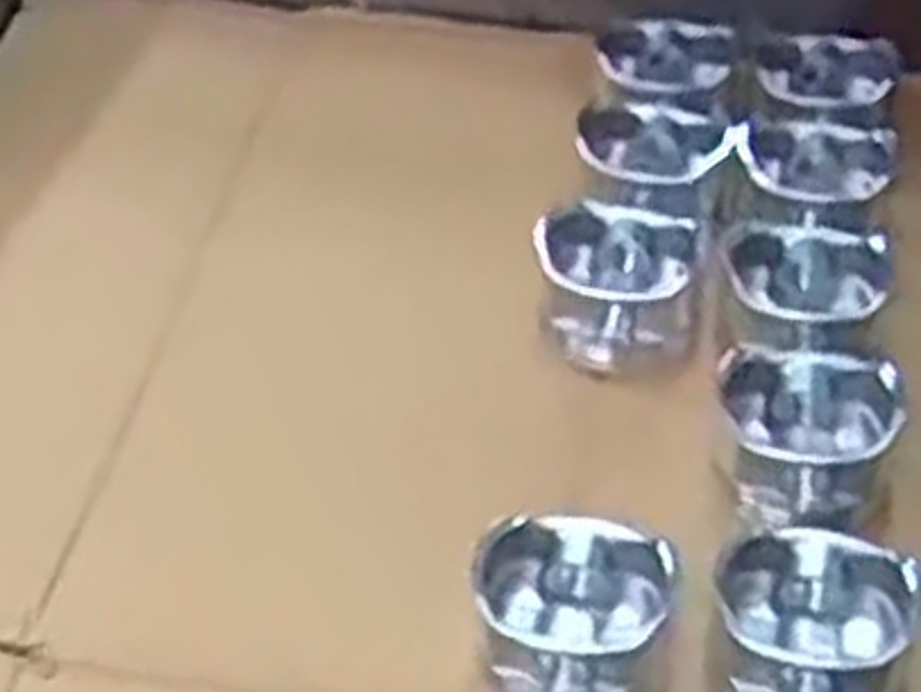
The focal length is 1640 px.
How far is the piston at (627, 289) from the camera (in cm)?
76.3
